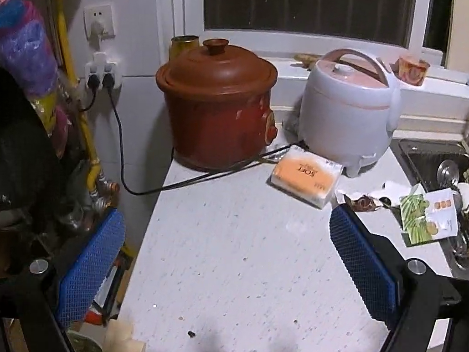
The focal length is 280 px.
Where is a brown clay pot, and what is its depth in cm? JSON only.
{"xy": [215, 88], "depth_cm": 45.9}
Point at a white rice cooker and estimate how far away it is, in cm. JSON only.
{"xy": [352, 105], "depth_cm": 46.3}
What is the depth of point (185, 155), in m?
0.556
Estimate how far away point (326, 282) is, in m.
0.350
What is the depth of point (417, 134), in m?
0.683
